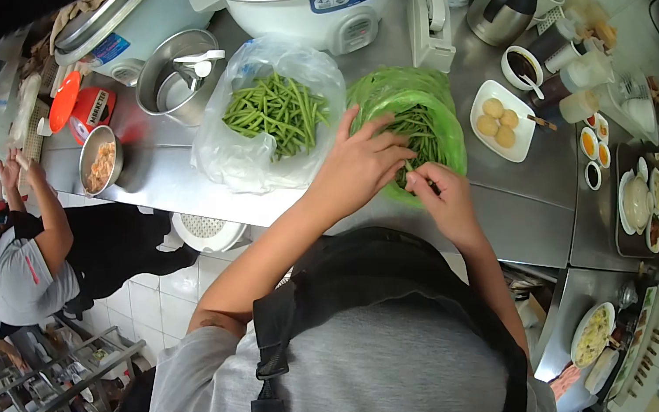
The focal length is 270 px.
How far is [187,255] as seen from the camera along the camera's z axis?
1215 mm

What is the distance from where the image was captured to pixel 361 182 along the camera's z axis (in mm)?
300

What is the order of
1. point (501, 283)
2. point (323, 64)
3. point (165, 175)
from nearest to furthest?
point (501, 283), point (323, 64), point (165, 175)

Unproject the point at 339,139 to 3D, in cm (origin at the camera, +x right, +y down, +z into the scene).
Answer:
(1.2, -8.1, 32.4)

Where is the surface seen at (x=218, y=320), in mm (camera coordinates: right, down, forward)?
(-137, 139, 291)

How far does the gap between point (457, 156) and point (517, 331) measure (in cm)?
29.6

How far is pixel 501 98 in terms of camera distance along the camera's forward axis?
43.7cm

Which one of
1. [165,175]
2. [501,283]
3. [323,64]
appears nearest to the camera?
[501,283]

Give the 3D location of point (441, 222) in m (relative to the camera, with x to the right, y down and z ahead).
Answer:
(0.137, 0.019, 0.310)

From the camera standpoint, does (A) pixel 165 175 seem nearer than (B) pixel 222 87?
No

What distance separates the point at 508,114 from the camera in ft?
1.444

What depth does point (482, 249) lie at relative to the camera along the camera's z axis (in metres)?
0.299

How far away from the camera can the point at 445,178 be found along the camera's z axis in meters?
0.314

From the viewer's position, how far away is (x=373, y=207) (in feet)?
1.619

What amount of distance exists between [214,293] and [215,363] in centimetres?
12.0

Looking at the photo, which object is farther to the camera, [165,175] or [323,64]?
[165,175]

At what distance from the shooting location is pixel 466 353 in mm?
173

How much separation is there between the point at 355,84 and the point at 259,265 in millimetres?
345

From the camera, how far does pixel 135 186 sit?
53.5 centimetres

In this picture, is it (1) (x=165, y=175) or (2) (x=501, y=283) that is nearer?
(2) (x=501, y=283)

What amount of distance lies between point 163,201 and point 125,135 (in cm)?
25.9

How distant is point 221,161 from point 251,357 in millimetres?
294

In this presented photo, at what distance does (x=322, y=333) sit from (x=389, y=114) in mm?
285
